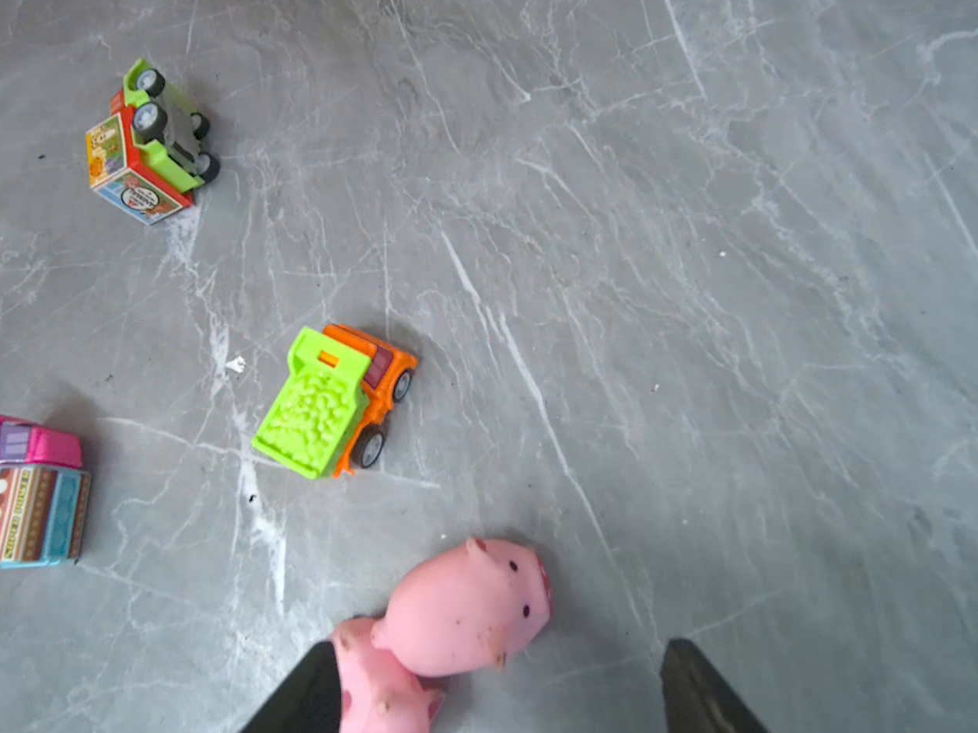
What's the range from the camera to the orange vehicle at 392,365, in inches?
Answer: approximately 6.8in
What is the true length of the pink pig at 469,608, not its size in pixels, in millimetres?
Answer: approximately 46mm
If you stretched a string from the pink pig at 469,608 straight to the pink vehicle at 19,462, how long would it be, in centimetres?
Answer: approximately 15.7cm
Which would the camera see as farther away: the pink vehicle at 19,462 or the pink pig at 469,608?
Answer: the pink vehicle
